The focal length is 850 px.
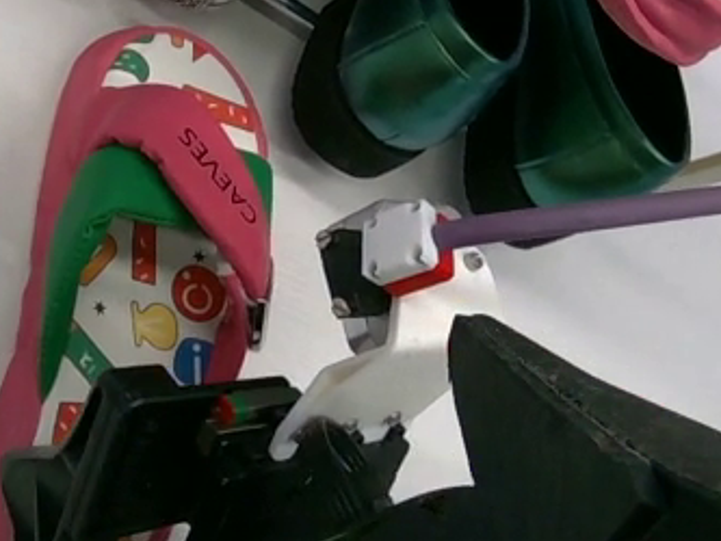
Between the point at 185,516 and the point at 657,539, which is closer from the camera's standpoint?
the point at 657,539

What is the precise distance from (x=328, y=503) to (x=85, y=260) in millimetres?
138

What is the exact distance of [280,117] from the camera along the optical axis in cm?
45.9

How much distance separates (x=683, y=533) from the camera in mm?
77

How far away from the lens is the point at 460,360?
14.9cm

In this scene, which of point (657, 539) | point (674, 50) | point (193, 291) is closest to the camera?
point (657, 539)

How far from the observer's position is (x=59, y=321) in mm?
315

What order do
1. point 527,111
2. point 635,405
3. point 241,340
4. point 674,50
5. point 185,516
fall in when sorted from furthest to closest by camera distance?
1. point 527,111
2. point 241,340
3. point 674,50
4. point 185,516
5. point 635,405

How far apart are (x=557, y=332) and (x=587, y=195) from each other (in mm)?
135

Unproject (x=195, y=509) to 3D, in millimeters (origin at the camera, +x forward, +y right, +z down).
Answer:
(243, -48, 69)

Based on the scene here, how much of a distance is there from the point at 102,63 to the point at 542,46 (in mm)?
238

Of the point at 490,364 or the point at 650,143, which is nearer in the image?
the point at 490,364

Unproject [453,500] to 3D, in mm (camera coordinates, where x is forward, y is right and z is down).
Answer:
(165, 17, 43)

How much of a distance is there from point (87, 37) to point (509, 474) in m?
0.344

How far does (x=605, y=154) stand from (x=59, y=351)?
27.8 centimetres

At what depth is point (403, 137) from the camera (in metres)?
0.406

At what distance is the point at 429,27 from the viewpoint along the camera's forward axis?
364mm

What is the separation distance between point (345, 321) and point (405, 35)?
0.594 feet

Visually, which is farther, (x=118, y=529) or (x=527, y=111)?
(x=527, y=111)

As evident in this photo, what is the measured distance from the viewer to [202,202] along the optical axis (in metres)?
0.322

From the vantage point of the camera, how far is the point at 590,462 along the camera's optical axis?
0.096 m

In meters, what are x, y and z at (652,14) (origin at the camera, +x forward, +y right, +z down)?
(0.297, 0.098, -0.087)

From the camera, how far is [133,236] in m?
0.361
